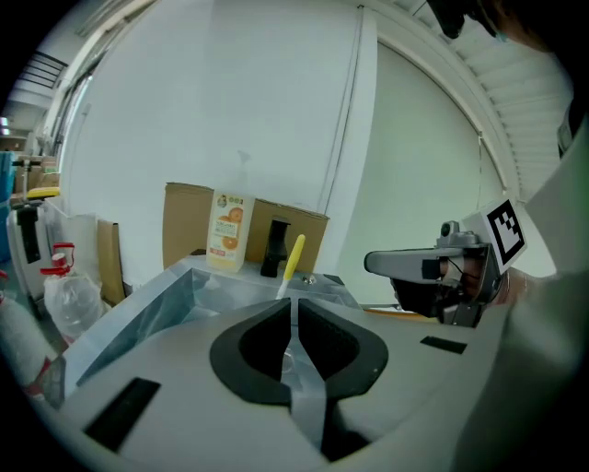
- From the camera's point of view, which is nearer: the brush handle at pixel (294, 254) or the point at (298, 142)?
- The brush handle at pixel (294, 254) is the nearer one.
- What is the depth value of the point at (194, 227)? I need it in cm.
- Estimated at 43.4 cm.
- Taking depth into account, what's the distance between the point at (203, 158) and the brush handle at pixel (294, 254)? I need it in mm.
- Around 480 mm.
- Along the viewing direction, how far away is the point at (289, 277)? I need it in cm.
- The point at (289, 277) sits about 22.8 cm away.
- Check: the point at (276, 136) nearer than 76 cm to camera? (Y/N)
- Y
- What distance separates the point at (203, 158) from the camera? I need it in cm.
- Its depth is about 40.9 cm.
